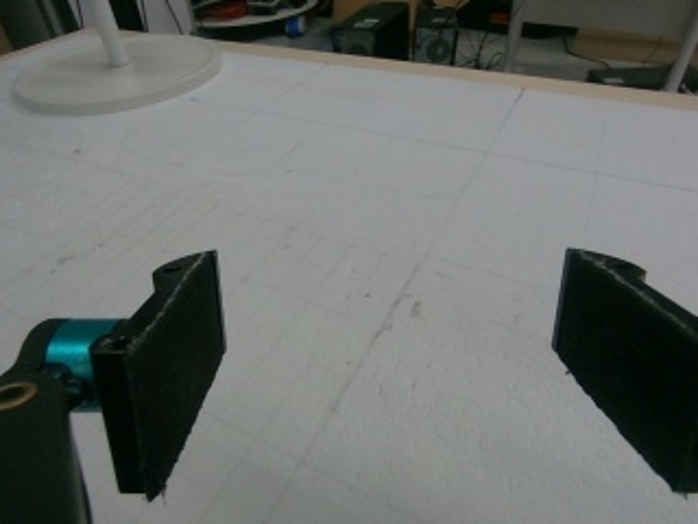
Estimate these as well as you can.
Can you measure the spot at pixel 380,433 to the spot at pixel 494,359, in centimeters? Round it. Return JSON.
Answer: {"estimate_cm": 6}
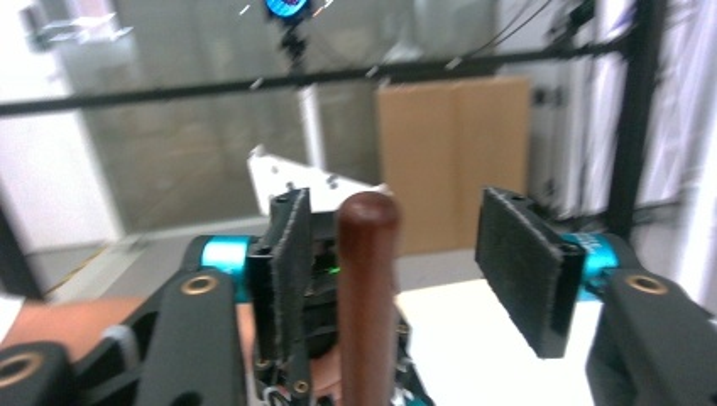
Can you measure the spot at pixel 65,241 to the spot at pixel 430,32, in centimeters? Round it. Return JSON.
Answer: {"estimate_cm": 299}
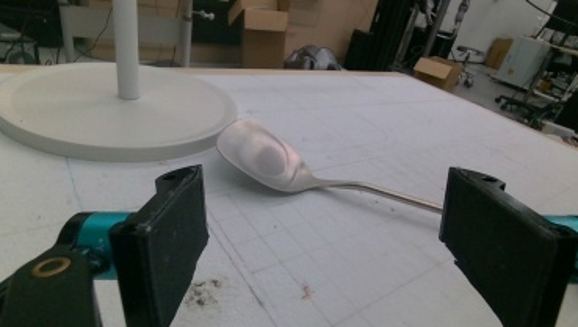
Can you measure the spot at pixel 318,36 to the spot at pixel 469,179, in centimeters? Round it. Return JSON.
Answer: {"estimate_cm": 334}
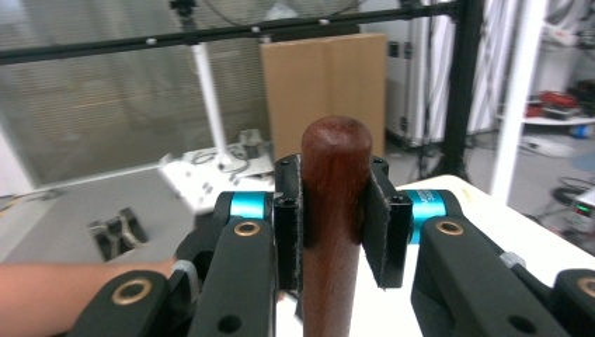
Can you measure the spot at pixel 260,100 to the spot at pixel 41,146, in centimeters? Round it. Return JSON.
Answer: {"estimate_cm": 173}
